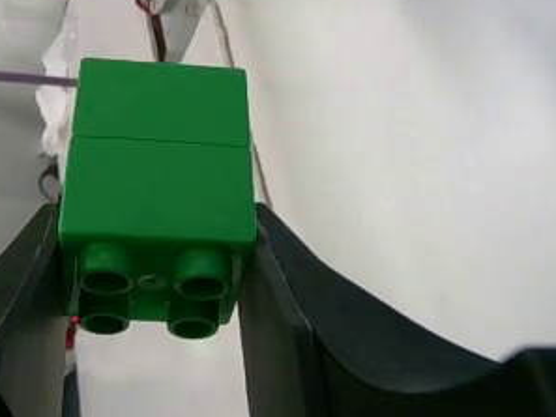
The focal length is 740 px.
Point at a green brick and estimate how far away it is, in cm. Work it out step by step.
Position in the image: (145, 101)
Edge pixels: (77, 96), (245, 109)
Apparent size = sqrt((245 - 77)^2 + (109 - 96)^2) = 169 px
Physical size: about 3.0 cm
Distance from the camera = focal length * physical size / apparent size = 740 * 3.0 / 169 = 13.1 cm
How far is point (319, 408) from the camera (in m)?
0.07
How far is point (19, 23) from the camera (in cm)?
122.7
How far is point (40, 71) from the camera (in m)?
1.33
